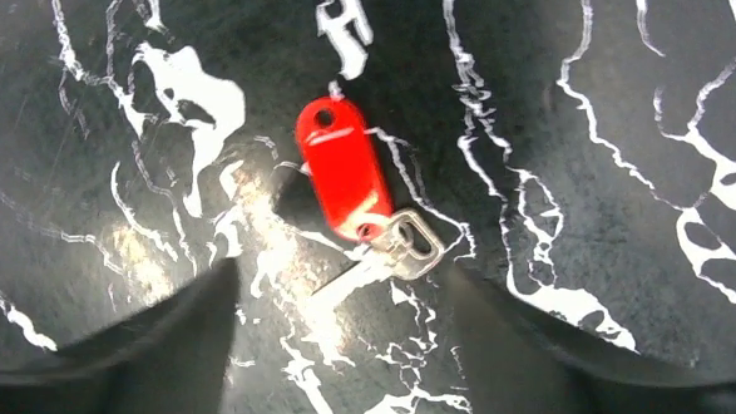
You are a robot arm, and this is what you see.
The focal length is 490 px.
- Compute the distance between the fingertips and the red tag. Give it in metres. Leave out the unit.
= 0.040
